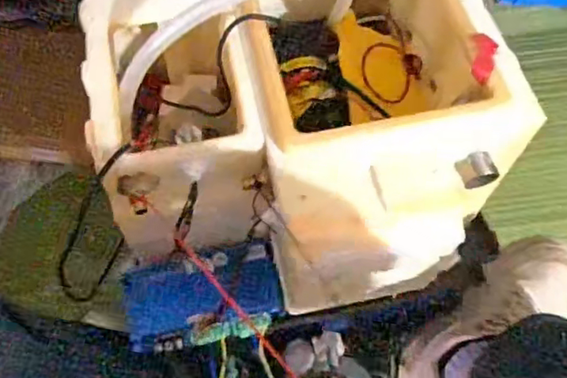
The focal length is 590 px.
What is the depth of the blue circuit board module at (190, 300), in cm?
59.0
